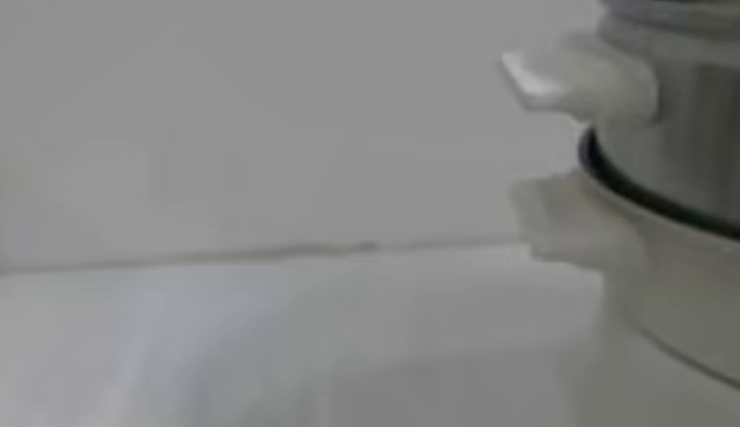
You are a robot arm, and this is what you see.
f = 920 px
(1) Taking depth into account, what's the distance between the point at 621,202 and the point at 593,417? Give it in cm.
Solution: 13.1 cm
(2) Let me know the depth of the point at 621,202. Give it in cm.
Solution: 37.2 cm
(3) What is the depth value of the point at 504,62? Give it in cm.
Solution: 40.1 cm
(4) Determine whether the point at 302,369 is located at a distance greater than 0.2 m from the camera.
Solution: yes
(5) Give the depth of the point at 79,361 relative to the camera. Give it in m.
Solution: 0.575 m
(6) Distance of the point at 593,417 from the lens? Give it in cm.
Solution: 45.6 cm
